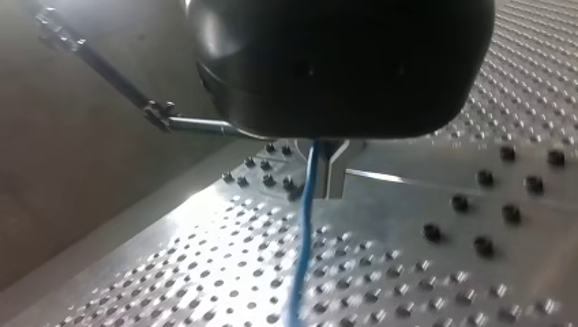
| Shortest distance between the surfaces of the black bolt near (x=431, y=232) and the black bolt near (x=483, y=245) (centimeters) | 2.1 |
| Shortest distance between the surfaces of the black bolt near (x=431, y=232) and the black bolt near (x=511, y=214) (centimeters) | 3.4 |
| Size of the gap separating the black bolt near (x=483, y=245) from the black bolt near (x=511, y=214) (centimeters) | 2.0 |
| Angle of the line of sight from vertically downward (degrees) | 67 |
